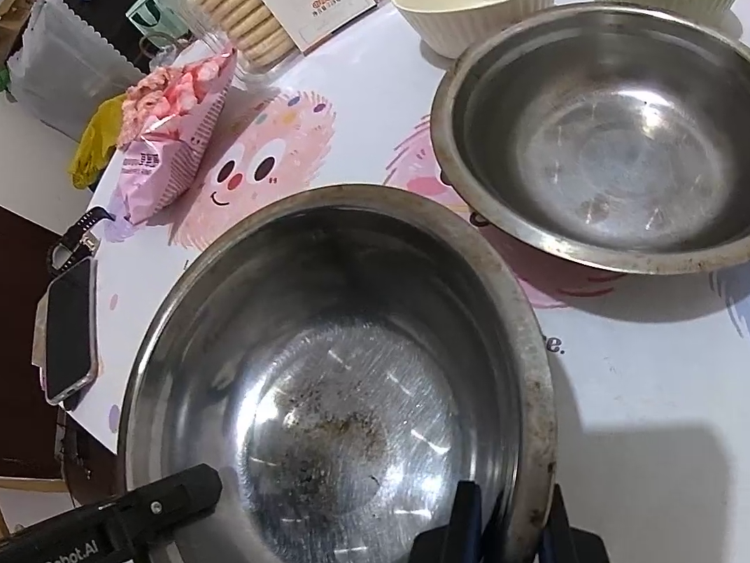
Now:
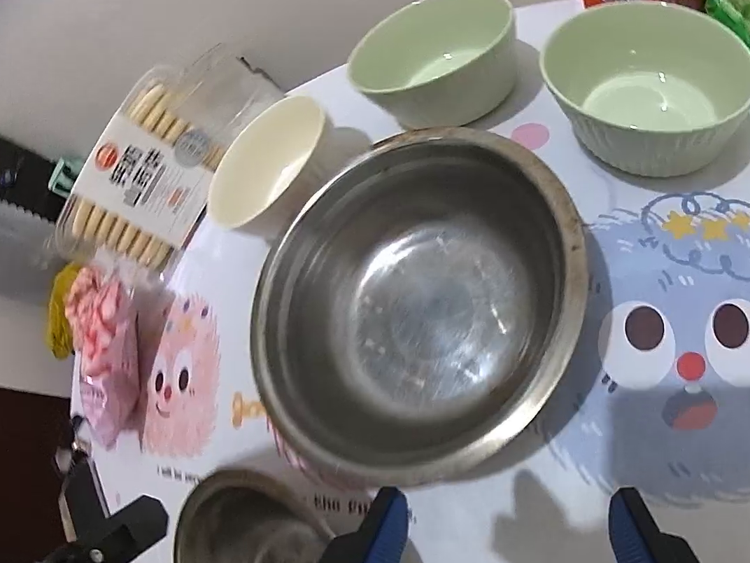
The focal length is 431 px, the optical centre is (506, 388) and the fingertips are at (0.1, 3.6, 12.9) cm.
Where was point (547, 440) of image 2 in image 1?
[728, 304]
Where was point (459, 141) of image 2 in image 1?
[711, 35]
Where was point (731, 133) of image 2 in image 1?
out of view
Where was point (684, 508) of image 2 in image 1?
out of view
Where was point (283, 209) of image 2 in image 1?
[480, 26]
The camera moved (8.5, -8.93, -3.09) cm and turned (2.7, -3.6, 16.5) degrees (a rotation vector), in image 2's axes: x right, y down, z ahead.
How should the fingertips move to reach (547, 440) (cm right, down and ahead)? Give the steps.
Same point in image 1: (728, 304)
Lens distortion: too large to triangulate
Depth by eye: about 21.4 cm
Right of the camera = (x - centre x) * depth / focal length = (547 - 506) * 21.4 / 431 = 2.0 cm
Down from the camera = (y - centre y) * depth / focal length = (440 - 388) * 21.4 / 431 = 2.6 cm
From the fingertips = (right, down, depth) - fingertips = (2.0, 2.6, 21.4) - (0.1, 3.6, 12.9) = (1.9, -1.0, 8.5) cm
Between the fingers? no
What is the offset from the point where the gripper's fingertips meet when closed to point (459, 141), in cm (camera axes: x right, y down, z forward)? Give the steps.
Same point in image 1: (711, 35)
Lens distortion: too large to triangulate
Depth by eye: about 19.4 cm
Right of the camera: about -2.4 cm
Down from the camera: about -12.6 cm
From the fingertips = (right, down, depth) - fingertips = (-2.4, -12.6, 19.4) - (0.1, 3.6, 12.9) = (-2.5, -16.2, 6.5) cm
Between the fingers? no
